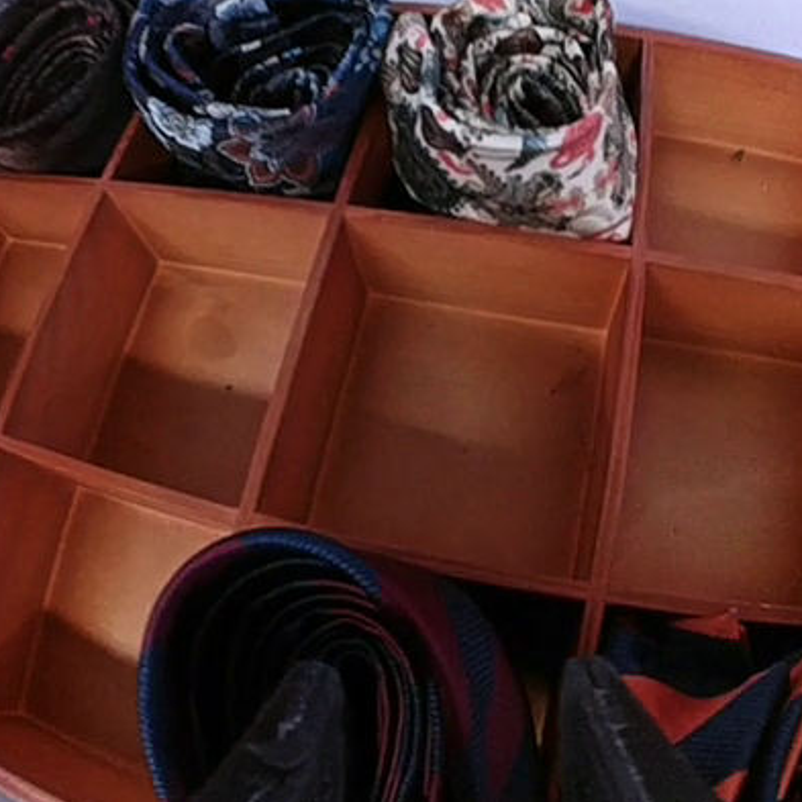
[request] Quick one: depth of the orange tray located at (625,272)? Answer in millimeters. Leave out the unit.
[reply] 182
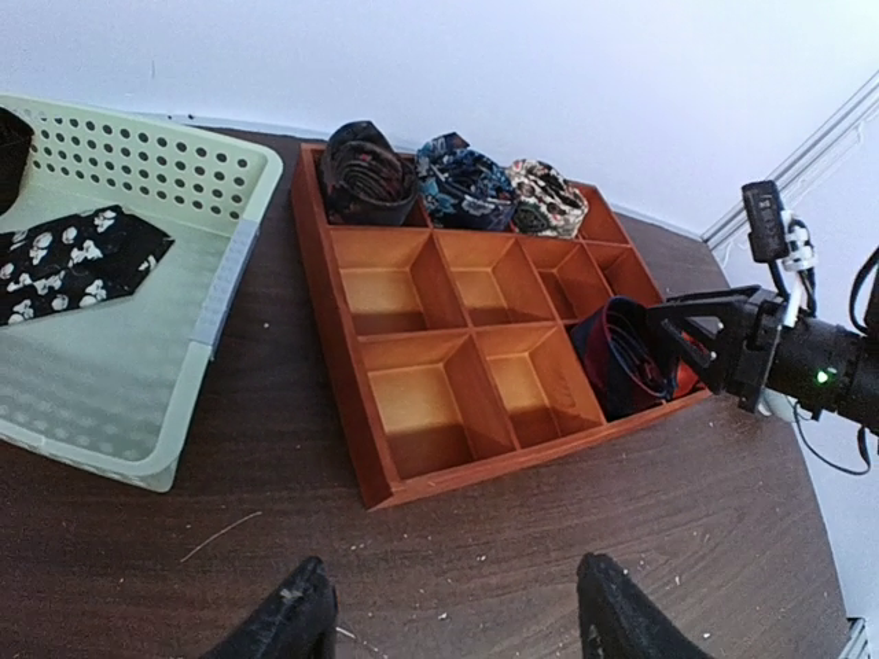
[request] Quick one: depth of the green basket located at (166,165)? Answer in millimeters. Leave out the unit.
[reply] 256
